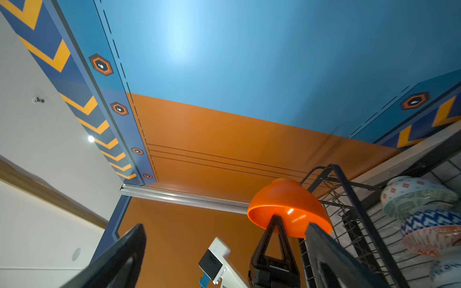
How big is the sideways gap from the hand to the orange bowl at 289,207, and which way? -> 8.2 centimetres to the right
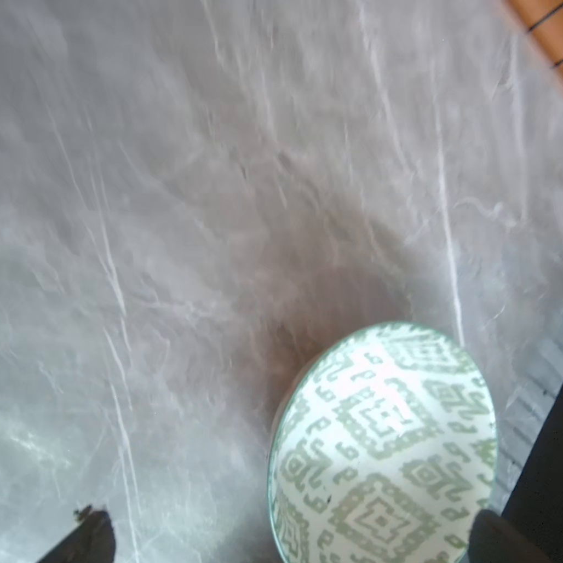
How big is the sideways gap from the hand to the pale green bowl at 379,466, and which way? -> 5.0 centimetres to the right
